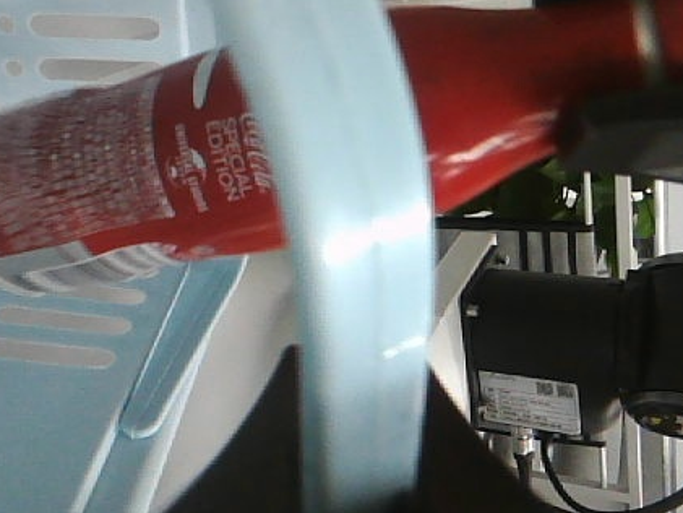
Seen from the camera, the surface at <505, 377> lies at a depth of twenty inches.
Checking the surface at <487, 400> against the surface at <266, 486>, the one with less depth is the surface at <266, 486>.
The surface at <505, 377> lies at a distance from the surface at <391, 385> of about seventeen inches.
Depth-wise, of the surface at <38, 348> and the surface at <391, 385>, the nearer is the surface at <391, 385>.
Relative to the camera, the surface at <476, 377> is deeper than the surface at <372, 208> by seventeen inches.
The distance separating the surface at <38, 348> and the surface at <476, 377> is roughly twelve inches.
